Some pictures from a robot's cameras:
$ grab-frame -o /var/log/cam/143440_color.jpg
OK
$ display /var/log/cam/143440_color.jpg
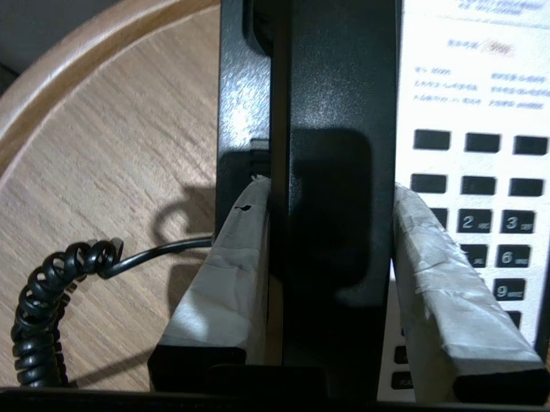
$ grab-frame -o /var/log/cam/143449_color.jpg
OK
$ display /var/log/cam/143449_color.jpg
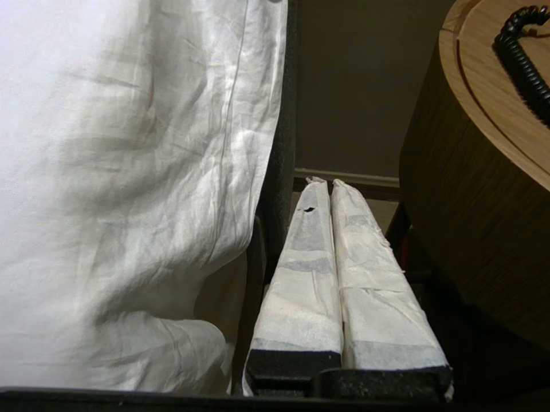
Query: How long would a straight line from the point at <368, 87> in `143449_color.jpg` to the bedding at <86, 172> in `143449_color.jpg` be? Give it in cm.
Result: 62.1
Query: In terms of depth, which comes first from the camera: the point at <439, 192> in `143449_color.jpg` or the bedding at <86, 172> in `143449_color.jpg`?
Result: bedding at <86, 172> in `143449_color.jpg`
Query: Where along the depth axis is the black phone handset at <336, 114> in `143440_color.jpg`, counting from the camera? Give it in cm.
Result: 9.3
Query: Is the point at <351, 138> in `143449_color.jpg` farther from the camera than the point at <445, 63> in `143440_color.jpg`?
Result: Yes.
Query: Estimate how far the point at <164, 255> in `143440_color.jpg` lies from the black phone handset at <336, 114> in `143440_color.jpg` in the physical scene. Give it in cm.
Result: 13.2
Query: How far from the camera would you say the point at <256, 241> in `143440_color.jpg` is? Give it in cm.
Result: 8.2
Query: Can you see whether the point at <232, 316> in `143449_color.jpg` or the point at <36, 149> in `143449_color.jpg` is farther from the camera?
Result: point at <232, 316> in `143449_color.jpg`
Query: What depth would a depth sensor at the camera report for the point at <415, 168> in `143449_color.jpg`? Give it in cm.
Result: 36.8
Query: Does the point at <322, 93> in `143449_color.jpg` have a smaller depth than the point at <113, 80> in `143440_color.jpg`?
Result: No.
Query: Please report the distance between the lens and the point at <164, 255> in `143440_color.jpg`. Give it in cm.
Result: 19.3
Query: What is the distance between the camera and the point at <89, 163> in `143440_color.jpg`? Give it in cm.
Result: 19.0
